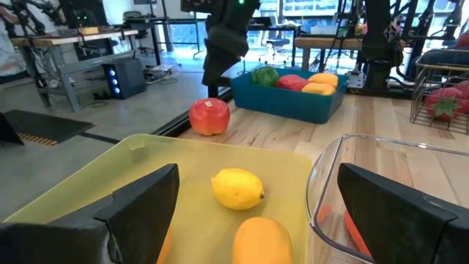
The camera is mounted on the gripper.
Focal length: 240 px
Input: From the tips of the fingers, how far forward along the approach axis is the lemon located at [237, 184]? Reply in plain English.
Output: Along the tool axis, the lemon located at [237, 184] sits beyond the tool tip by 0.142 m.
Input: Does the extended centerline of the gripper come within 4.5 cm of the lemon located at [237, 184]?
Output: no
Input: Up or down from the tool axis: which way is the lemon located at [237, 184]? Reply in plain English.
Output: For pointing at the lemon located at [237, 184], the required vertical shift in the tool frame is down.
